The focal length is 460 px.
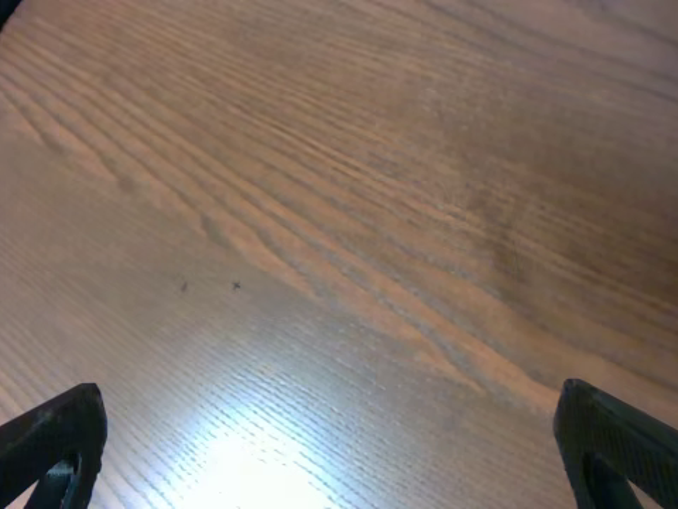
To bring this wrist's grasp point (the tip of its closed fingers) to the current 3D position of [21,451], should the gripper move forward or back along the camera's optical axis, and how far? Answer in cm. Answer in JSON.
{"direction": "back", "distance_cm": 2.5}

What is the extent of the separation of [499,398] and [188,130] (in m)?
0.271

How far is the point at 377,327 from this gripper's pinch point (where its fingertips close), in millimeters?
179

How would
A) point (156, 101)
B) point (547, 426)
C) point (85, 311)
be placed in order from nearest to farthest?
point (547, 426) < point (85, 311) < point (156, 101)

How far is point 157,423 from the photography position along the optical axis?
290mm

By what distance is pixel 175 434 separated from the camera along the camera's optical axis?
28.6 centimetres

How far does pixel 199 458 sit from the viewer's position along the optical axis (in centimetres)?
27.9

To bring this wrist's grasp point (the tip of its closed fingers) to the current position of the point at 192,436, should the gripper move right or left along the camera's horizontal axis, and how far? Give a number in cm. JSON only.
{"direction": "left", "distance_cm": 8.8}

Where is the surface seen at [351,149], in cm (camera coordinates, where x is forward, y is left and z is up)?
(29.9, -0.8, 6.9)

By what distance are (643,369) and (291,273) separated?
0.653 feet

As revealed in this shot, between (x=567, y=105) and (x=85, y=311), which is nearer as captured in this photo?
(x=567, y=105)

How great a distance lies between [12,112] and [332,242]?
30.9cm

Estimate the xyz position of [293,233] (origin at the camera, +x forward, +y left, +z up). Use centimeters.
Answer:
(29.6, 3.0, 1.3)

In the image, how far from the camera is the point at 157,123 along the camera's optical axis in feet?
1.113

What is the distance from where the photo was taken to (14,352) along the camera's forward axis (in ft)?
1.071

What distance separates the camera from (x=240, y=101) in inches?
12.86

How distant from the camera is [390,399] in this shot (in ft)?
0.859

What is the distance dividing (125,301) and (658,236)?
330mm

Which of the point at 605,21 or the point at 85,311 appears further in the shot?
the point at 85,311

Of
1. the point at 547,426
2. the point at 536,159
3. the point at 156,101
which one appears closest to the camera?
the point at 547,426

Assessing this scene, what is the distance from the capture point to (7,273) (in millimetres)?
342

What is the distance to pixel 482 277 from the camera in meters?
0.264

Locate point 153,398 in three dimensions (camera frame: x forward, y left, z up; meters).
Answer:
(0.294, 0.121, -0.093)

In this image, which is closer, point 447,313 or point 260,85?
point 447,313

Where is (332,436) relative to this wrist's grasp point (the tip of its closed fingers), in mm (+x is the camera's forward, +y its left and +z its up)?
(170, 1, -70)

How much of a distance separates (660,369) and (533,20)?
216 mm

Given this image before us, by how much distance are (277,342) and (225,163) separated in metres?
0.130
